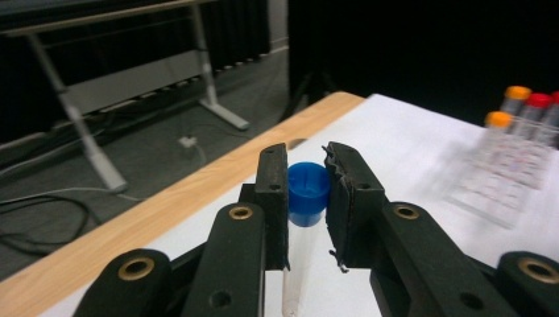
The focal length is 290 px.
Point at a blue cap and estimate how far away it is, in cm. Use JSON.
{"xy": [307, 175], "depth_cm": 9.1}
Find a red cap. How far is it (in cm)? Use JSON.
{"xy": [541, 99], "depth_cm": 35.6}
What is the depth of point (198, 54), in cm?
168.3
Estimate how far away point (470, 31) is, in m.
0.870
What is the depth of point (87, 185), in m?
1.364
